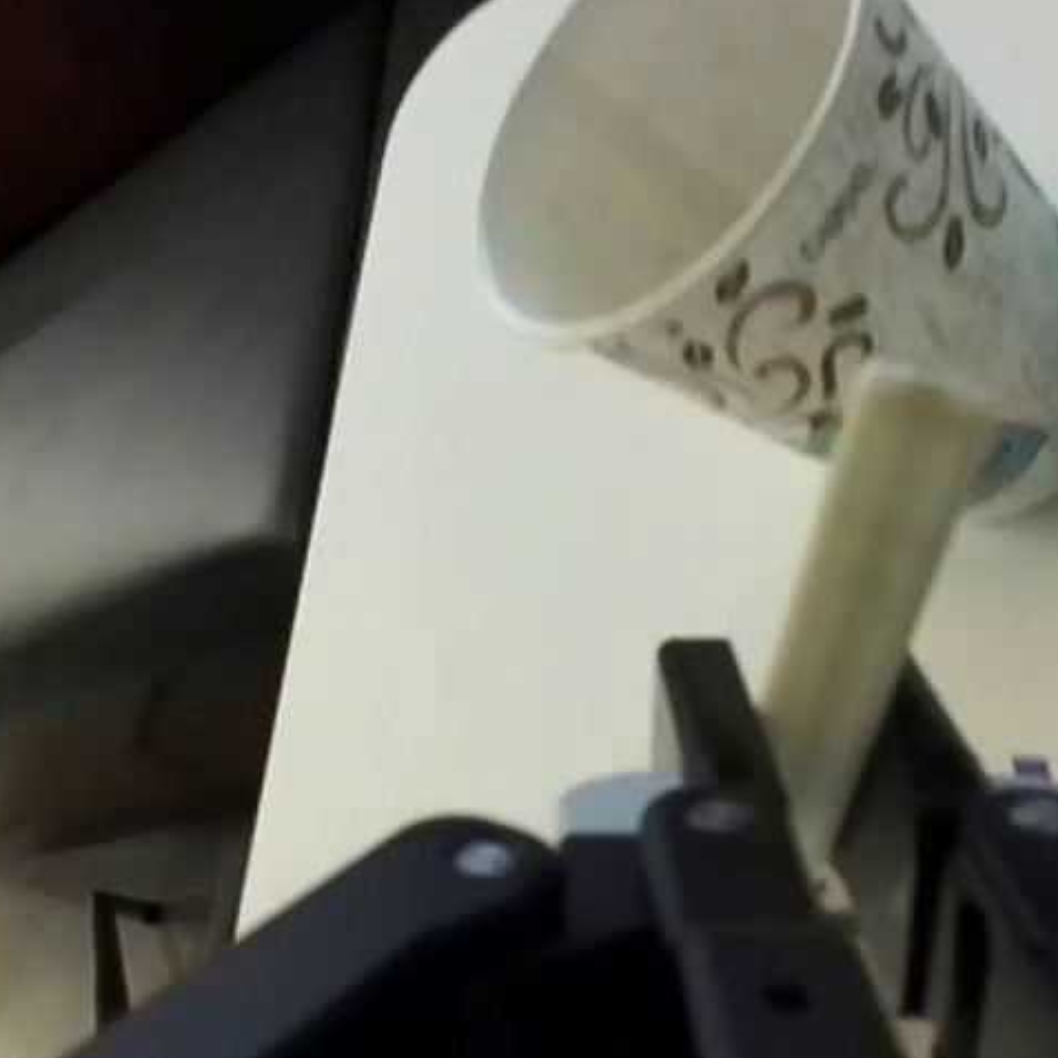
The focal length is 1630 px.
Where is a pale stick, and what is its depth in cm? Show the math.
Pixel: (881, 553)
Edges: (791, 600), (908, 646)
Size in the image = sqrt((908 - 791)^2 + (646 - 600)^2) = 126 px
Real size: about 1.1 cm
Depth = focal length * real size / size in the image = 1630 * 1.1 / 126 = 14.2 cm
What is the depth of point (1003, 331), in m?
0.292
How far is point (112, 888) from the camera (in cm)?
205.0
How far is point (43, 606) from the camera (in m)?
1.321
